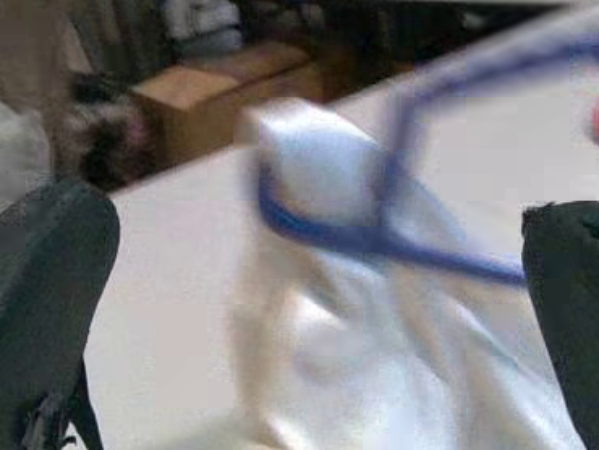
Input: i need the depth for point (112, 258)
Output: 10.0 cm from the camera.
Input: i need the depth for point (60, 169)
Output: 111.2 cm from the camera.
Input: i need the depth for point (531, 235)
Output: 9.9 cm from the camera.
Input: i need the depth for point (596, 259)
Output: 8.3 cm from the camera.
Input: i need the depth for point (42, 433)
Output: 7.4 cm from the camera.
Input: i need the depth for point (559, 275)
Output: 9.2 cm from the camera.
